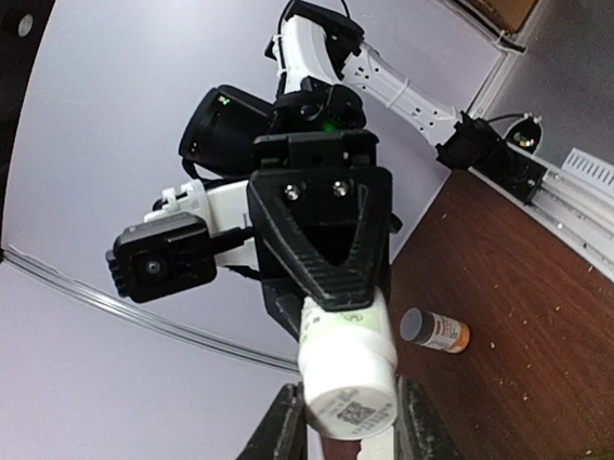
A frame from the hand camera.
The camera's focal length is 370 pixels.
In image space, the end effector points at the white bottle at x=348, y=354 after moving up.
